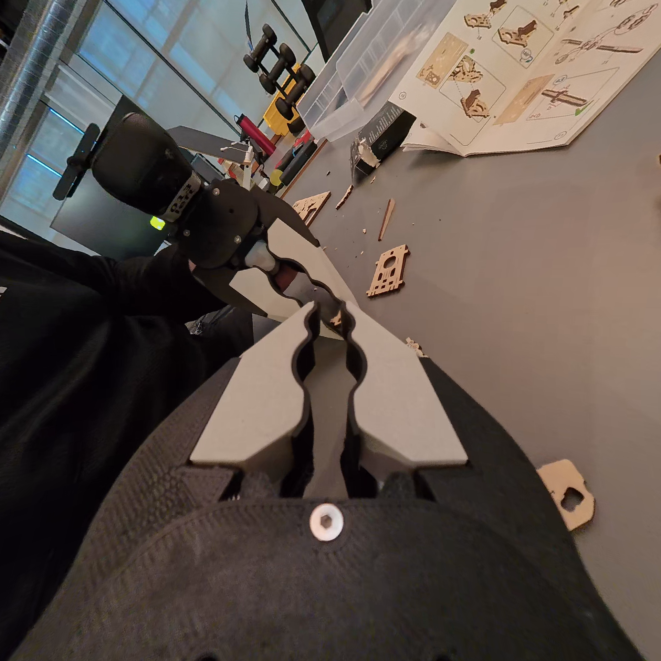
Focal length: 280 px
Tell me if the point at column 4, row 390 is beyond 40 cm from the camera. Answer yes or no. No
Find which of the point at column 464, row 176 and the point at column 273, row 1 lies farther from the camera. The point at column 273, row 1
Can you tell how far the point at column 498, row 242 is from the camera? 17.4 cm
